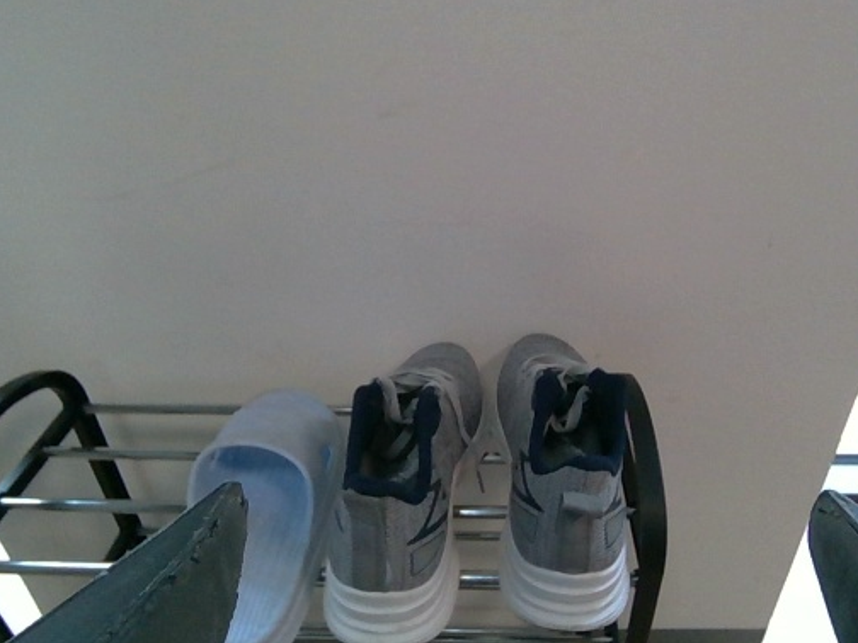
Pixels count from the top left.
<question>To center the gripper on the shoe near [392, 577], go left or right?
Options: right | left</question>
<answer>left</answer>
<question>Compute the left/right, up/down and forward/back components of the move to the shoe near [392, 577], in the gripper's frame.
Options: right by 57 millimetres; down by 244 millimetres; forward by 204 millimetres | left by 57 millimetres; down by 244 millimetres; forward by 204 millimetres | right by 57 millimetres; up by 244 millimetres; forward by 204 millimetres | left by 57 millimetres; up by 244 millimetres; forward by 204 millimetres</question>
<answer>left by 57 millimetres; down by 244 millimetres; forward by 204 millimetres</answer>
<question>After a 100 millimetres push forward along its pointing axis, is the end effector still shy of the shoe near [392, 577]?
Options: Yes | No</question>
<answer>Yes</answer>
